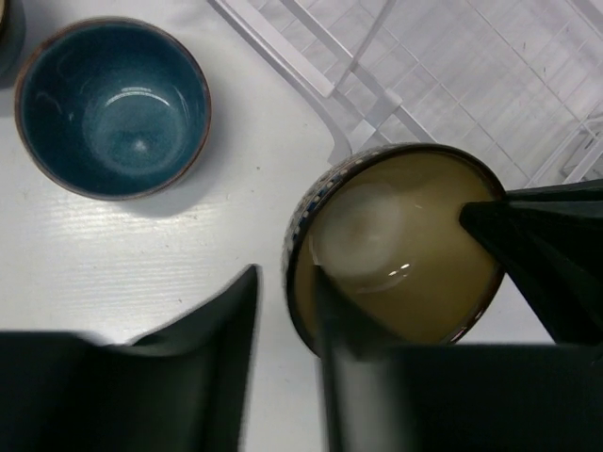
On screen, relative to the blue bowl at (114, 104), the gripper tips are lower.
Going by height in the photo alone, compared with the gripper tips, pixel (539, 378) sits lower.
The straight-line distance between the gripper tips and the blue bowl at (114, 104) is 27 centimetres.
